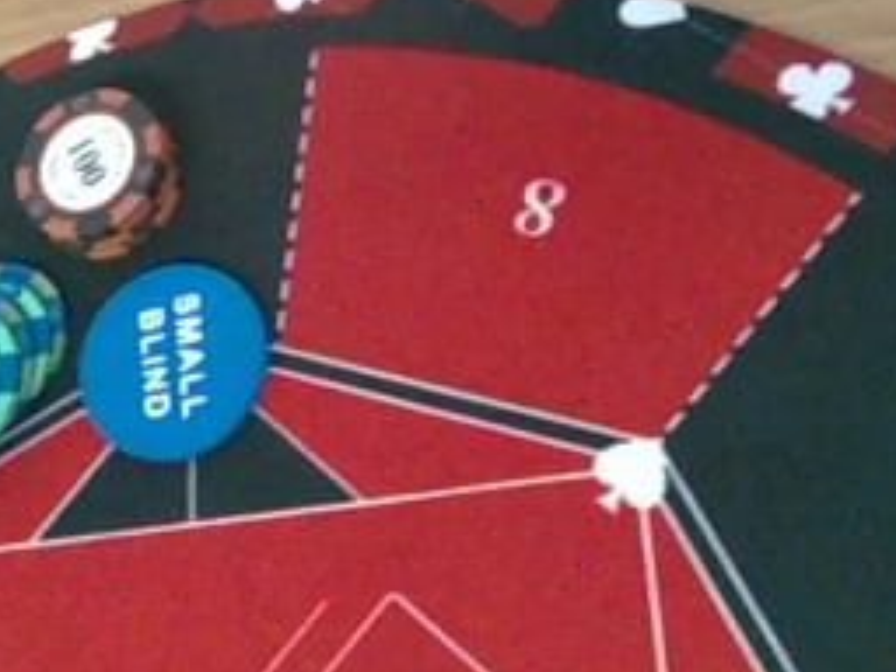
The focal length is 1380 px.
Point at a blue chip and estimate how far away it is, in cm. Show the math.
Position in the image: (180, 344)
Edges: (104, 433), (245, 292)
Size in pixels = sqrt((245 - 104)^2 + (433 - 292)^2) = 199 px
Physical size ≈ 4.7 cm
Depth = focal length * physical size / size in pixels = 1380 * 4.7 / 199 = 32.6 cm
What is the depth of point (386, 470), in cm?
30.3
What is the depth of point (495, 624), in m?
0.283
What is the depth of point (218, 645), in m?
0.303
